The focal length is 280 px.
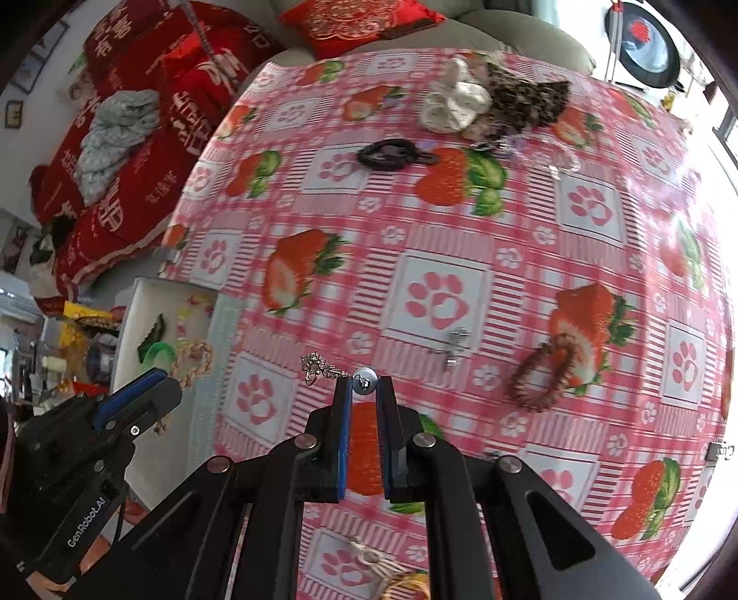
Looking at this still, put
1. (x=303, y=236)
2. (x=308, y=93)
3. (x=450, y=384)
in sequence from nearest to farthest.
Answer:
(x=450, y=384) < (x=303, y=236) < (x=308, y=93)

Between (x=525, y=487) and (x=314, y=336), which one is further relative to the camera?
(x=314, y=336)

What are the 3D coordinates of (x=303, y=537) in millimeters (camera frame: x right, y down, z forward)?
(-51, 198, 193)

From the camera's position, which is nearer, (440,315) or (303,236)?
(440,315)

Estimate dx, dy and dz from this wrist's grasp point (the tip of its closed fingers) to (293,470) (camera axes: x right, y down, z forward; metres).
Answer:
(-0.020, 0.006, -0.062)

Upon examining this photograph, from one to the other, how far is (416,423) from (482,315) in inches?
5.17

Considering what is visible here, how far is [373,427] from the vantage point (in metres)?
0.202

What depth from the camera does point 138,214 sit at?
3.142 feet

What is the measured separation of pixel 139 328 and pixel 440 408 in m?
0.405

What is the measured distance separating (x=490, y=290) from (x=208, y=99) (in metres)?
0.957

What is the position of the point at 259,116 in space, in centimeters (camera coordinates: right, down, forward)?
(-16.9, -33.2, 36.7)

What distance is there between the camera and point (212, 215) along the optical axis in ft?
1.074

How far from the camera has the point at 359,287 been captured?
23.2 centimetres

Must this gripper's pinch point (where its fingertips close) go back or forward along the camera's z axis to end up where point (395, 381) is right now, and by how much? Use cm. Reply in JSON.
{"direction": "forward", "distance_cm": 7.6}

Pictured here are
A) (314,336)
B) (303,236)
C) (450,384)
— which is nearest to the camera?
(450,384)

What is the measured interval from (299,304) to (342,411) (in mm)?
165

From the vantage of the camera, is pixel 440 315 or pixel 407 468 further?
pixel 440 315

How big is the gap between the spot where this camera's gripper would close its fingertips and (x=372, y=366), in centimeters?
8.4

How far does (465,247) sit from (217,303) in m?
0.218

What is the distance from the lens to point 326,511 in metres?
0.194

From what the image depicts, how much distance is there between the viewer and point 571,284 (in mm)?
177

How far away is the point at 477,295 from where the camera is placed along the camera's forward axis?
20.1 centimetres

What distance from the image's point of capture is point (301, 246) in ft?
0.858

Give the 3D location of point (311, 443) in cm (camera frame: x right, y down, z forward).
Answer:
(-1.5, 3.8, 7.9)

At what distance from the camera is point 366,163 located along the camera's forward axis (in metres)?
0.255

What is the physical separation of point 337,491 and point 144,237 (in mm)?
1573

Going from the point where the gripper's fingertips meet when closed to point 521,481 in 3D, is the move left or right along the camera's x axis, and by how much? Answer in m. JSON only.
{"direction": "right", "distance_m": 0.042}
